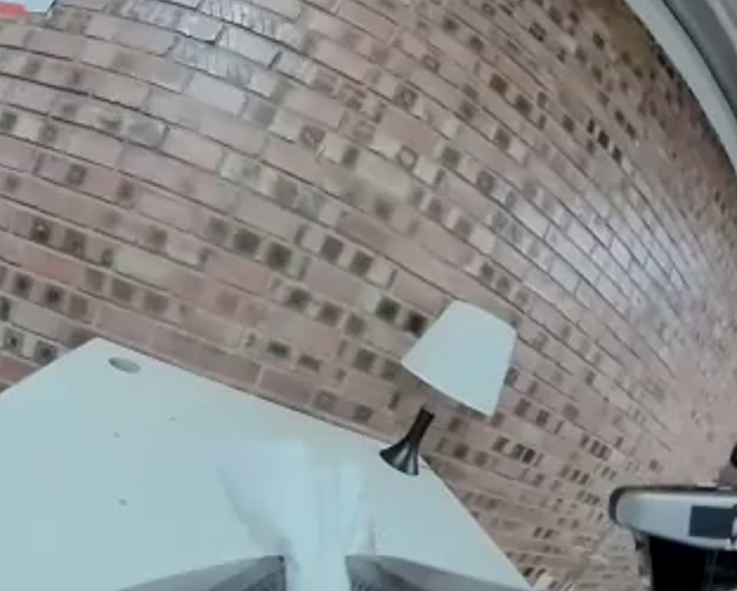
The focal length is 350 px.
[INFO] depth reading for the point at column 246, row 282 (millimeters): 690
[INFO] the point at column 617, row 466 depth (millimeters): 1185
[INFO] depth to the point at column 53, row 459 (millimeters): 242
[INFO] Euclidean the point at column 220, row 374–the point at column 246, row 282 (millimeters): 201
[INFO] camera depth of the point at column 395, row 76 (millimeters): 758
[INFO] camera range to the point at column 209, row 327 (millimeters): 670
